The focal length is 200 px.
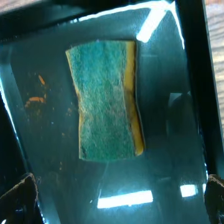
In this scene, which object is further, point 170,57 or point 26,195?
point 170,57

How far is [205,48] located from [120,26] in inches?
2.87

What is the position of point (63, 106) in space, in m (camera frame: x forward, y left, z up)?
(0.192, 0.045, 0.006)

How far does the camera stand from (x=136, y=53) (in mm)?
171

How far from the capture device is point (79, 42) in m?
0.18

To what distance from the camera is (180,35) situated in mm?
164

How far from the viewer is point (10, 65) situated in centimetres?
19.0

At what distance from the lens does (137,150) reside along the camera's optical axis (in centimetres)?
16.5

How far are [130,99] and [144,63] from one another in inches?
1.42

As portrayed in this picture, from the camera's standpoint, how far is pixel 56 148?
20.2 centimetres

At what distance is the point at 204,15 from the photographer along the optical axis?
12.4 cm

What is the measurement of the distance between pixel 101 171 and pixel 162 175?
0.194ft

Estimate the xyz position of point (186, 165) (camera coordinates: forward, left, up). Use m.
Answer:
(0.185, -0.069, -0.049)

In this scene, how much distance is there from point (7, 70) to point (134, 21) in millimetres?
124

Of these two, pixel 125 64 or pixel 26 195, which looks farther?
pixel 125 64

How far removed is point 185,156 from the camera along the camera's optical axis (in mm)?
183
